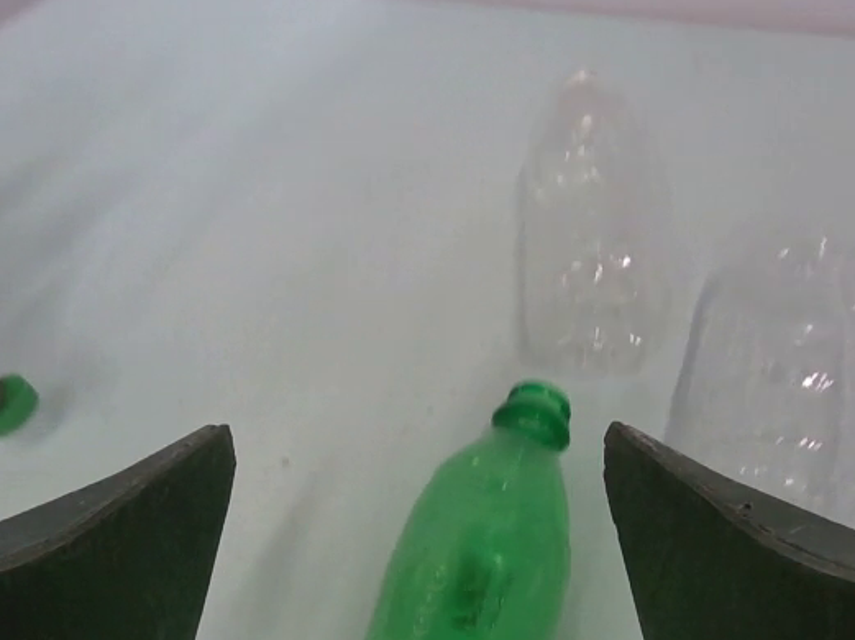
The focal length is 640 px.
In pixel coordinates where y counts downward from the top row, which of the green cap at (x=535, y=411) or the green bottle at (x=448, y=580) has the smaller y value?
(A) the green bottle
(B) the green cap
B

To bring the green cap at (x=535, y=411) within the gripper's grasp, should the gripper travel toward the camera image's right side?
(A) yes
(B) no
A

